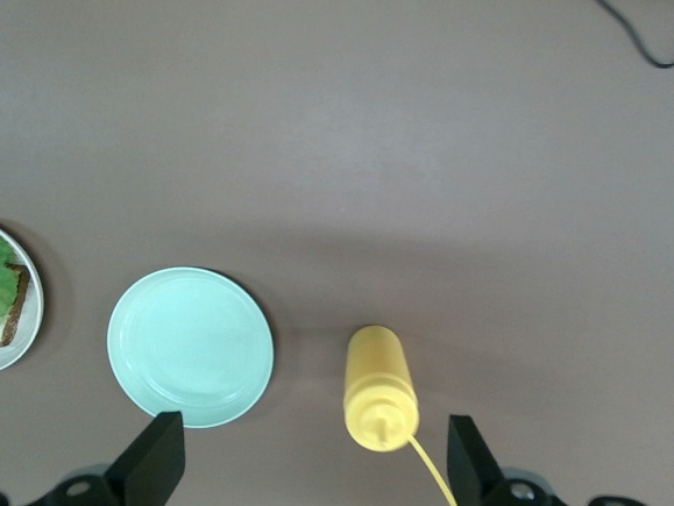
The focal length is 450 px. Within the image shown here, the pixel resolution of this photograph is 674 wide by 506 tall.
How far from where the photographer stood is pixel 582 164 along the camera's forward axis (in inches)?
19.24

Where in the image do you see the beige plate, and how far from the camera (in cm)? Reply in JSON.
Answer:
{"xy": [29, 319], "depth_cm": 55.4}

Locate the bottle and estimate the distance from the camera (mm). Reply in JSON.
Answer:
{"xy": [380, 389], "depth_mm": 373}

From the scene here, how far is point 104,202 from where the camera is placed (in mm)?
538

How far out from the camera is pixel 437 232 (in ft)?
1.68

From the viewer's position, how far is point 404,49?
1.599 feet

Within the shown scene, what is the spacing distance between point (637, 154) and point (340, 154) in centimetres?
32.6

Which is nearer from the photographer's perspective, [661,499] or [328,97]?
[328,97]

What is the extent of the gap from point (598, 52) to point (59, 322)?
0.70m

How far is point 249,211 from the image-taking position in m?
0.53

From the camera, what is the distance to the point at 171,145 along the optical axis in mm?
523

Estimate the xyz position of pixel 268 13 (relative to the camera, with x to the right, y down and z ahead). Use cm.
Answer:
(-7.4, -26.0, 49.4)

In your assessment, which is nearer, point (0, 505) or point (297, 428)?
point (0, 505)

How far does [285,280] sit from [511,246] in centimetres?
26.4

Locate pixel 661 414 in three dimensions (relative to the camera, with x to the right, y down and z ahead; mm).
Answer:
(389, 194, 520)

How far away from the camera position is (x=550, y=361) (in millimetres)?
521

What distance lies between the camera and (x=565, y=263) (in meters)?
0.50

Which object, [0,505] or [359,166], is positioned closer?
[0,505]

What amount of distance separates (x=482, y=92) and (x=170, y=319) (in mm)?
443
